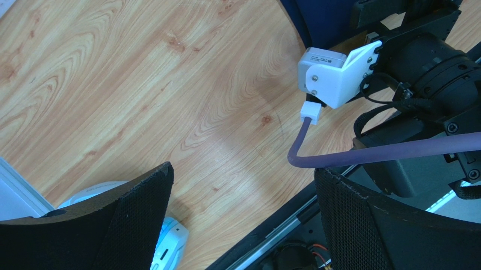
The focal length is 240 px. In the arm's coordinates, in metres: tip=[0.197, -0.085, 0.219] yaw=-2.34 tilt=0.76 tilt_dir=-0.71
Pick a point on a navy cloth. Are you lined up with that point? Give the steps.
Navy cloth: pixel (319, 16)
Where the gripper would land if it went straight down: (251, 133)
Gap right in the image ~ 0.092 m
Gap up in the image ~ 0.164 m
Image right, in the arm's axes = (cos(yaw), sin(yaw)) = (cos(-2.34), sin(-2.34)) = (-0.696, -0.718)
Image up, in the arm's axes = (-sin(yaw), cos(yaw)) = (0.718, -0.696)
Move = gap right * image right + gap up * image up = 0.092 * (-0.696, -0.718) + 0.164 * (0.718, -0.696) = (0.054, -0.180) m
New position = tip + move = (0.197, -0.085) + (0.054, -0.180) = (0.251, -0.265) m
Length of the move = sqrt(0.054**2 + (-0.180)**2) = 0.188 m
Lined up (within 0.02 m)? 0.188 >= 0.02, so no
